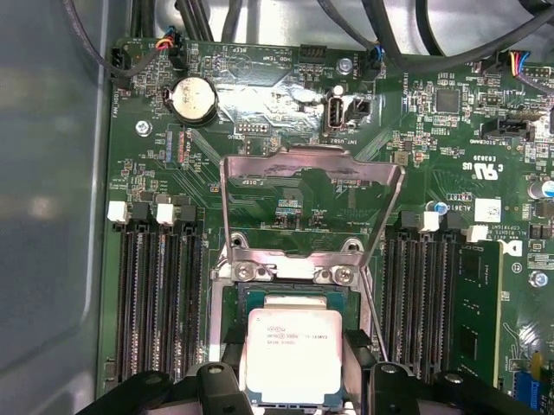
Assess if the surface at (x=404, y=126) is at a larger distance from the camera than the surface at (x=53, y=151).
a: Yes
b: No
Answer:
a
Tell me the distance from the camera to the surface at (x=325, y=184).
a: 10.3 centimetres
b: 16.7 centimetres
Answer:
b
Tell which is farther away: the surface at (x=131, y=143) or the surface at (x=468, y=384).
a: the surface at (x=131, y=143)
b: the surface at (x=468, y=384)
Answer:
a
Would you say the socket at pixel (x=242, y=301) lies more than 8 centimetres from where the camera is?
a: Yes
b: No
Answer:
a
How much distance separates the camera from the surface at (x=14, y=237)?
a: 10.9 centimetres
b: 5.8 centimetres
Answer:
a
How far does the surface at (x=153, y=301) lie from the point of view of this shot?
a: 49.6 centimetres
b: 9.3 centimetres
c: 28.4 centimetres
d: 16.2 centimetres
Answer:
d
